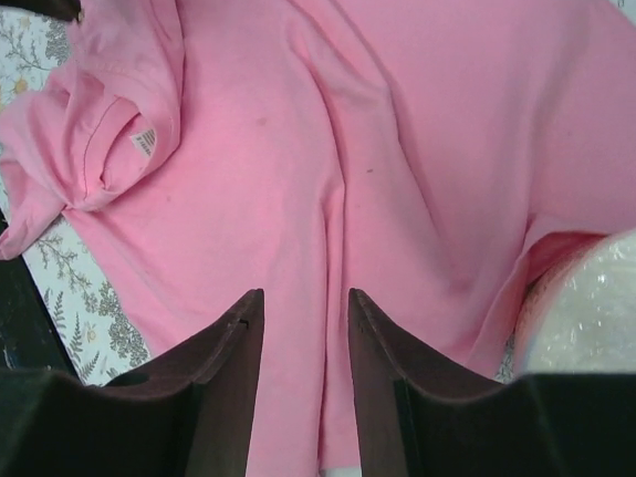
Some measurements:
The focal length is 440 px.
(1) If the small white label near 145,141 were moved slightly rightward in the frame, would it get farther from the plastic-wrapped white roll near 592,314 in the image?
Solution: no
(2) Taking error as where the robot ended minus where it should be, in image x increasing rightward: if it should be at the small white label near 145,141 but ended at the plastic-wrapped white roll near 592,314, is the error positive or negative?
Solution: positive
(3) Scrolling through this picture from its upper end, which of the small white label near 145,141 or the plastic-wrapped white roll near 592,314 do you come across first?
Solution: the small white label
